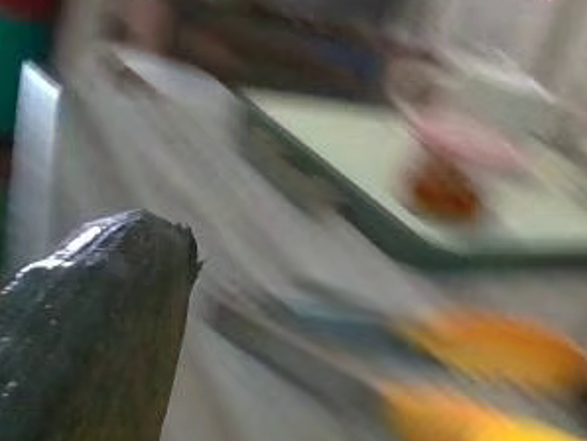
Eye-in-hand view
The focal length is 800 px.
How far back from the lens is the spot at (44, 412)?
Around 6.4 cm.
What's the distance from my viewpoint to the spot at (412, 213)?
Around 50.5 cm.
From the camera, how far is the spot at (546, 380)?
Around 35.0 cm.
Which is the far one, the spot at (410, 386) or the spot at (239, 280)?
The spot at (239, 280).
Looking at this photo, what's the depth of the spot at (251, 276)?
Around 42.8 cm.
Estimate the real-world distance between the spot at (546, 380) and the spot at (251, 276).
Around 16.4 cm.
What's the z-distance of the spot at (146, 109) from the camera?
Around 68.5 cm.
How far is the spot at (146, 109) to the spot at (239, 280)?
Around 30.8 cm.
